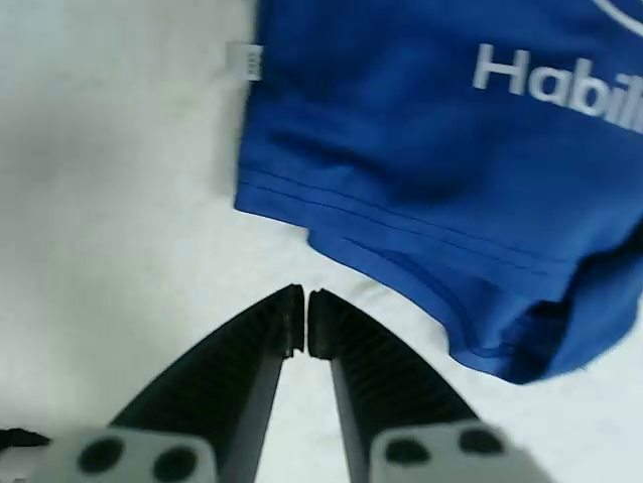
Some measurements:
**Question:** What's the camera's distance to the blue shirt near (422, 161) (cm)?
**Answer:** 18.7 cm.

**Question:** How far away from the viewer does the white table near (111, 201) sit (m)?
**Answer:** 0.191 m.

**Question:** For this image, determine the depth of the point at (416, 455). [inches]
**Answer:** 3.0 in.

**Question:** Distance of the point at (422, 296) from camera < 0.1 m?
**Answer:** No.

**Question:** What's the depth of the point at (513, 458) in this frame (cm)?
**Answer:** 7.2 cm.

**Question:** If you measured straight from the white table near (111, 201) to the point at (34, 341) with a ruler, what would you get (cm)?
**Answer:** 7.2 cm.

